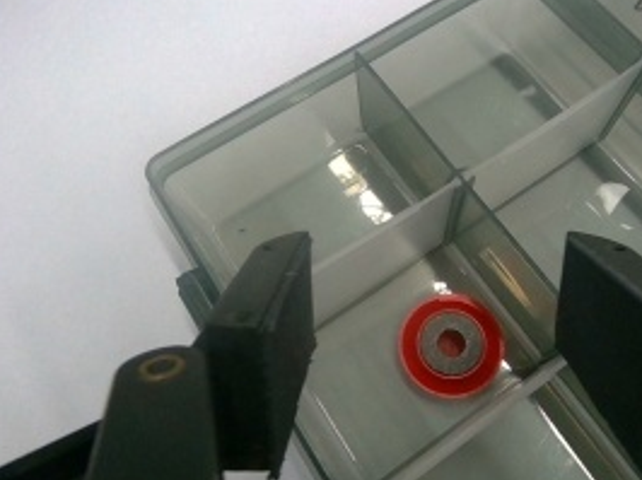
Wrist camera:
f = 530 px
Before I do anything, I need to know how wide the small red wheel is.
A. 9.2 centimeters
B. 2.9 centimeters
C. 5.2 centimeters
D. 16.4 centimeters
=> B
